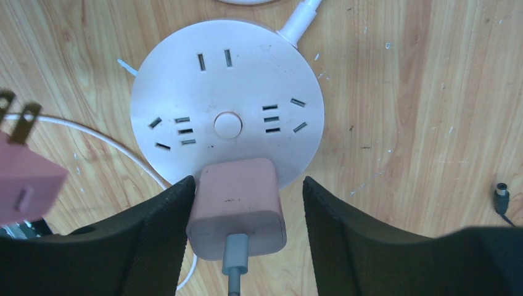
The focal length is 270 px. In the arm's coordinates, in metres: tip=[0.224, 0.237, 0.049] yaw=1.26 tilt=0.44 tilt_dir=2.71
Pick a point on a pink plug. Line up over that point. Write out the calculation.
Pink plug: at (33, 177)
Where the gripper would land: (248, 181)
Gap right in the image: about -0.064 m
Gap up in the image: about 0.038 m
Image right, in the arm's axes = (cos(yaw), sin(yaw)) = (cos(1.26), sin(1.26)) = (0.306, 0.952)
Image up, in the arm's axes = (-sin(yaw), cos(yaw)) = (-0.952, 0.306)
Move = gap right * image right + gap up * image up = -0.064 * (0.306, 0.952) + 0.038 * (-0.952, 0.306) = (-0.056, -0.049) m
Goal = tip + move = (0.224, 0.237) + (-0.056, -0.049) = (0.168, 0.188) m
Distance to move = sqrt((-0.056)^2 + (-0.049)^2) = 0.074 m
Lined up before the move (within 0.02 m)? 0.074 >= 0.02, so no
